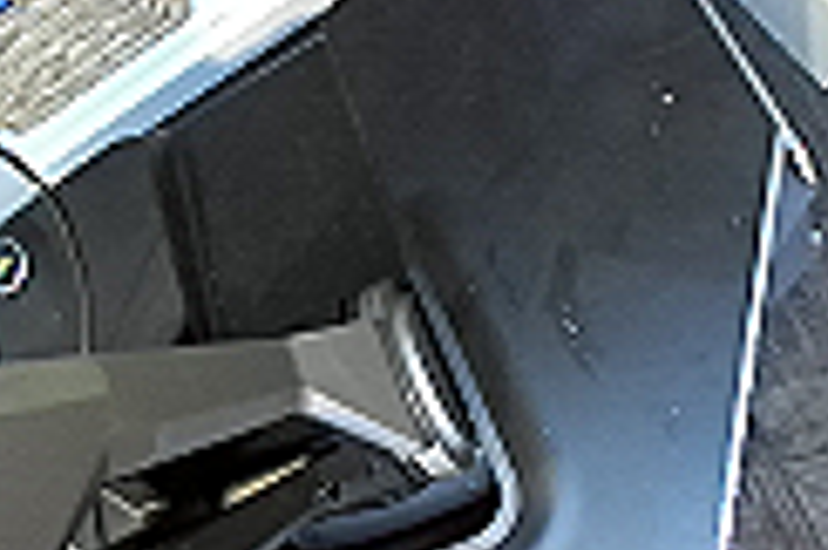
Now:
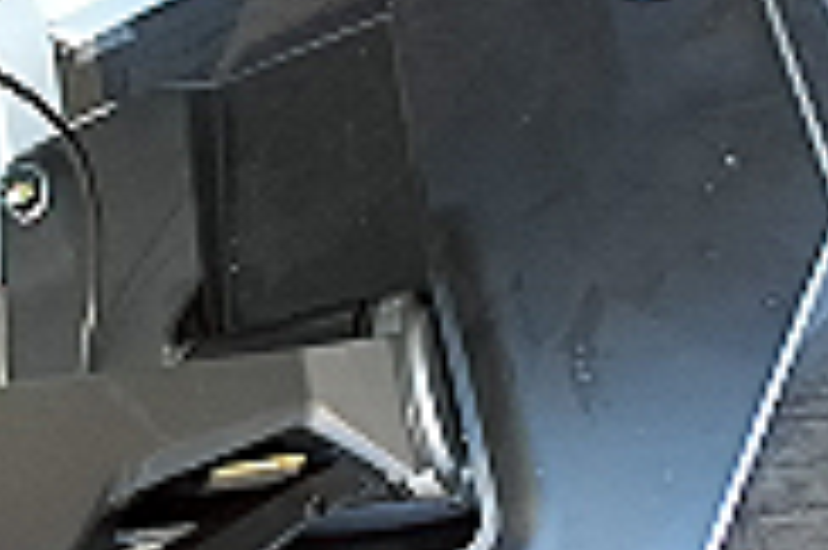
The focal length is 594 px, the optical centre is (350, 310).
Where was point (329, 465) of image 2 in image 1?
[333, 450]
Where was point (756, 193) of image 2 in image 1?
[698, 124]
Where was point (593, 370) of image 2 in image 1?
[580, 322]
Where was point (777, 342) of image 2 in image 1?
[750, 260]
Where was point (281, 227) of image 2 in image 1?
[256, 250]
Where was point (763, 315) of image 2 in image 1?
[731, 237]
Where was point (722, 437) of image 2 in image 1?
[717, 364]
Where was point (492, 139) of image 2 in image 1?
[440, 124]
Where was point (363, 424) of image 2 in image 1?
[358, 403]
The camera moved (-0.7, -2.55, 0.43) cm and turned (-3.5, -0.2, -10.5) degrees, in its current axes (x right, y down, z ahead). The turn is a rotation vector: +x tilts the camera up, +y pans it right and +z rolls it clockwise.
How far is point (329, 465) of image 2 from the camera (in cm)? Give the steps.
Match in image 1: (333, 450)
Lens distortion: small
Corrected for the turn = (333, 450) rotated by (3.5, 0.2, 10.5) degrees = (314, 407)
Disparity in y = 407 - 465 = -58 px
Pixels from centre = 407 - 310 = 97 px
Depth = (focal length * move down - pixels from centre * move ahead) / disparity = (594 * (-2.55) - 97 * 0.43) / (-58) = (-1514.7 - 41.71) / (-58) = -1556.41 / (-58) = 26.8 cm
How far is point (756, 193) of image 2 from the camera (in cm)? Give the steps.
Match in image 1: (698, 124)
Lens distortion: small
Corrected for the turn = (698, 124) rotated by (3.5, 0.2, 10.5) degrees = (739, 152)
Disparity in y = 152 - 193 = -41 px
Pixels from centre = 152 - 310 = -158 px
Depth = (focal length * move down - pixels from centre * move ahead) / disparity = (594 * (-2.55) - (-158) * 0.43) / (-41) = (-1514.7 - (-67.94)) / (-41) = -1446.76 / (-41) = 35.3 cm
